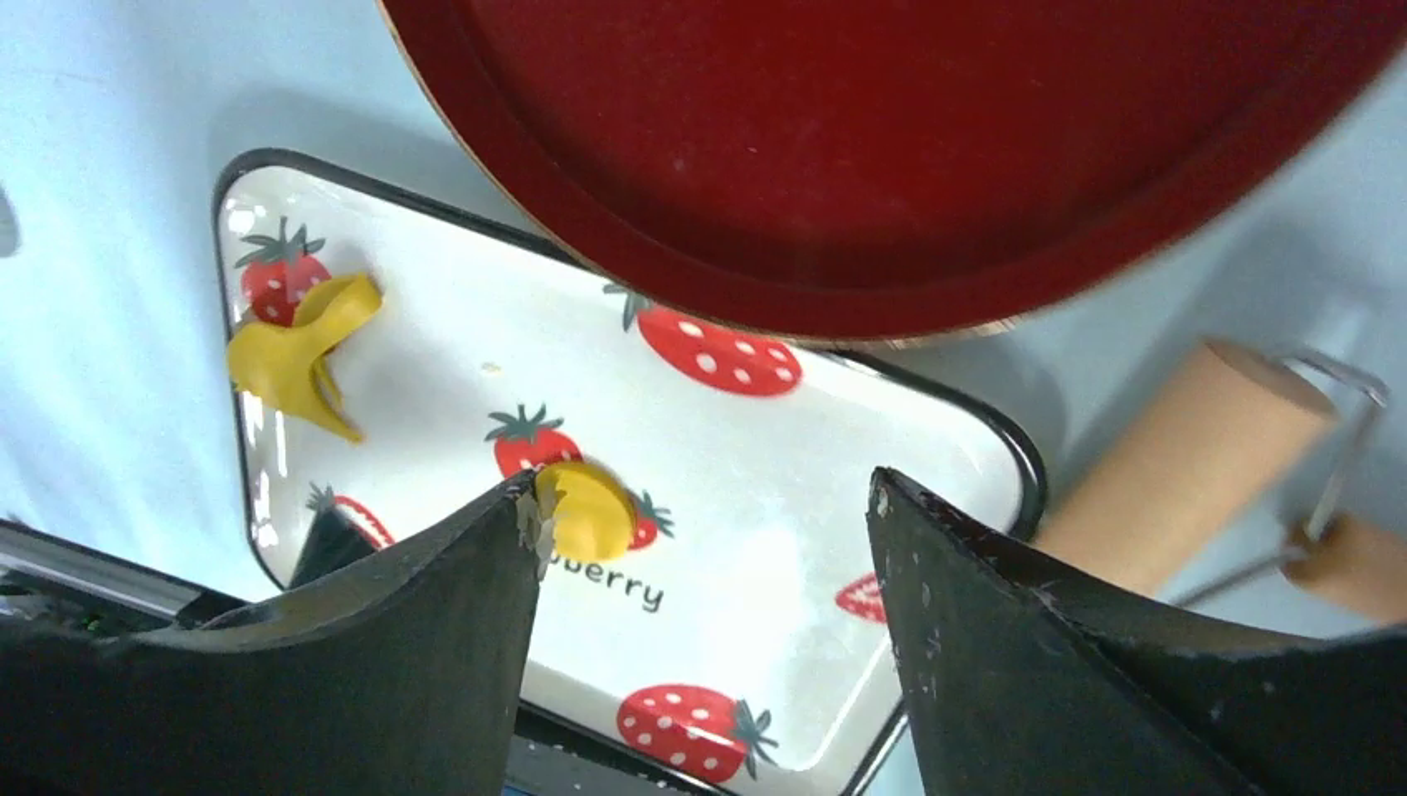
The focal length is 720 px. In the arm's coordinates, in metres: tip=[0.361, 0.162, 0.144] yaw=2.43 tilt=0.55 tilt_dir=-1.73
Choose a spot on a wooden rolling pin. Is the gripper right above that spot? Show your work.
Wooden rolling pin: at (1238, 415)
Going straight down, the gripper lands at: (801, 331)
Gap right in the picture ≈ 0.128 m
Gap up in the picture ≈ -0.009 m
Picture right, in the arm's axes = (cos(yaw), sin(yaw)) = (cos(2.43), sin(2.43)) = (-0.757, 0.653)
Picture up, in the arm's axes = (-sin(yaw), cos(yaw)) = (-0.653, -0.757)
Move = gap right · picture right + gap up · picture up = 0.128 · (-0.757, 0.653) + (-0.009) · (-0.653, -0.757) = (-0.091, 0.090) m
Target = tip + move = (0.361, 0.162) + (-0.091, 0.090) = (0.270, 0.252) m
Length of the move = √((-0.091)² + 0.090²) = 0.128 m
Lined up (within 0.02 m)? 0.128 ≥ 0.02, so no
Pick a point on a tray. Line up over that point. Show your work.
Tray: at (710, 639)
Going straight down, the gripper lands at: (801, 331)
Gap right in the picture ≈ -0.041 m
Gap up in the picture ≈ -0.173 m
Picture right, in the arm's axes = (cos(yaw), sin(yaw)) = (cos(2.43), sin(2.43)) = (-0.757, 0.653)
Picture up, in the arm's axes = (-sin(yaw), cos(yaw)) = (-0.653, -0.757)
Move = gap right · picture right + gap up · picture up = -0.041 · (-0.757, 0.653) + (-0.173) · (-0.653, -0.757) = (0.144, 0.104) m
Target = tip + move = (0.361, 0.162) + (0.144, 0.104) = (0.505, 0.266) m
Length of the move = √(0.144² + 0.104²) = 0.178 m
Lined up already (within 0.02 m)? 0.178 ≥ 0.02, so no
